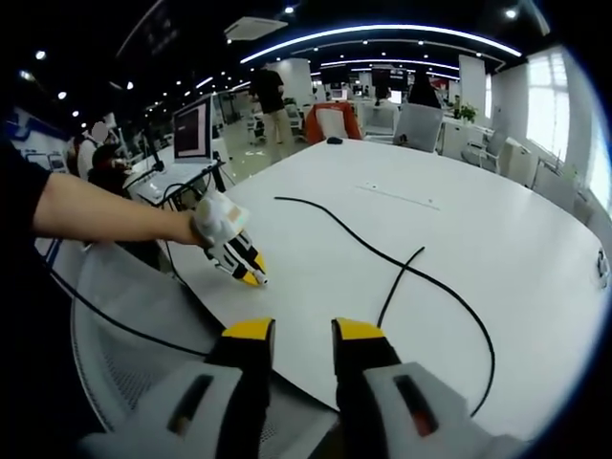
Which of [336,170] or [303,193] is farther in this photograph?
[336,170]

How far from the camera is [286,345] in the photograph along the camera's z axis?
286mm

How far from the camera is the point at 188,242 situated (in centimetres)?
30.4

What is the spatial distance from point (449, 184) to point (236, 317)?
0.817 metres

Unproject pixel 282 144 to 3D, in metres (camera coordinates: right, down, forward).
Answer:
(-0.405, -1.506, 3.264)

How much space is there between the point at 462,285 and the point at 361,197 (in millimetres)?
390

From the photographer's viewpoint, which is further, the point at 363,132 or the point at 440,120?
the point at 363,132

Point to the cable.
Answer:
(360, 239)

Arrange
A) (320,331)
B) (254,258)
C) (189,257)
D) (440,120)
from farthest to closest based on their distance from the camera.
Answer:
(440,120) > (189,257) > (254,258) > (320,331)

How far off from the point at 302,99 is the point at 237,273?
4954 mm

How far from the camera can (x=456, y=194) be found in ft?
1.848

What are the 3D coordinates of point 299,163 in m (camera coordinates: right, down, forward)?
(-0.028, -0.309, 0.887)

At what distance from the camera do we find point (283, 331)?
1.007 feet

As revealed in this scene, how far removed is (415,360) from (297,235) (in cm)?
37.5

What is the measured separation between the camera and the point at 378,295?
335mm

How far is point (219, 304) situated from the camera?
0.357m

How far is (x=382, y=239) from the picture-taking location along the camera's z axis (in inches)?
17.60

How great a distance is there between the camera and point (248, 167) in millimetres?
3517
